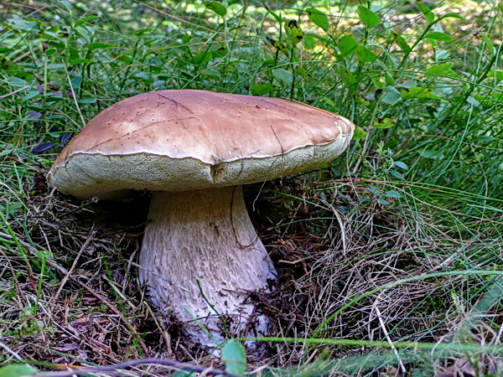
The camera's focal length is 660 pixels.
real distance the green leaf near (x=418, y=93) to the twig near (x=102, y=301): 10 in
the mushroom cap near (x=196, y=142) or the twig near (x=102, y=301) nearer camera: the mushroom cap
camera-to-green leaf near (x=418, y=93) distance: 18 in
